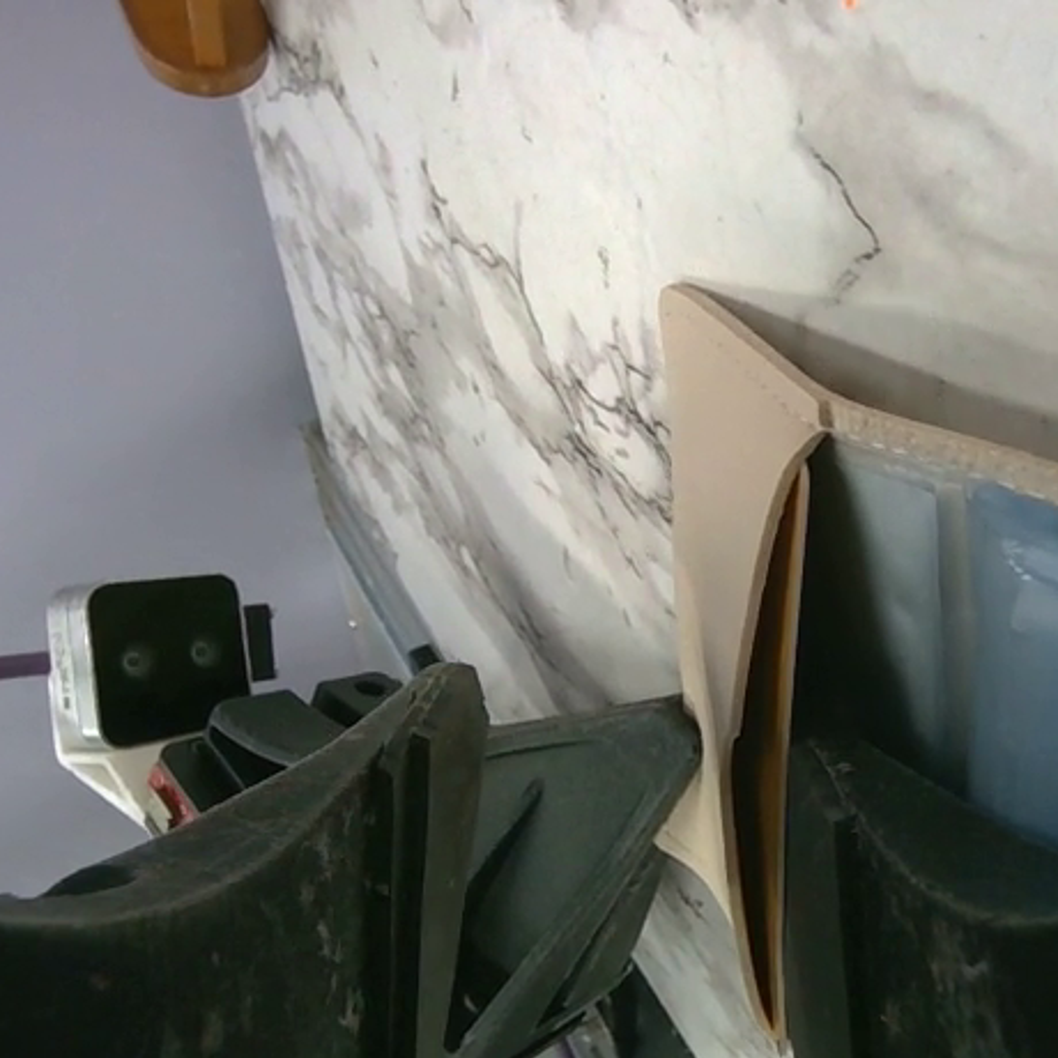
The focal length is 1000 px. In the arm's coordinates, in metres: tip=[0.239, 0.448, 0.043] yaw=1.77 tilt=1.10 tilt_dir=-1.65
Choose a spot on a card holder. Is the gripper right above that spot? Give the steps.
Card holder: pixel (732, 553)
Spot straight below the gripper: (721, 645)
Gap right in the picture ≈ 0.000 m
Gap up in the picture ≈ 0.017 m
Picture right, in the arm's axes = (cos(yaw), sin(yaw)) = (cos(1.77), sin(1.77)) = (-0.198, 0.980)
Picture up, in the arm's axes = (-sin(yaw), cos(yaw)) = (-0.980, -0.198)
Move = gap right × picture right + gap up × picture up = 0.000 × (-0.198, 0.980) + 0.017 × (-0.980, -0.198) = (-0.017, -0.003) m
Target = tip + move = (0.239, 0.448) + (-0.017, -0.003) = (0.222, 0.445) m
Distance to move = √((-0.017)² + (-0.003)²) = 0.017 m
Lined up (within 0.02 m)? 0.017 < 0.02, so yes
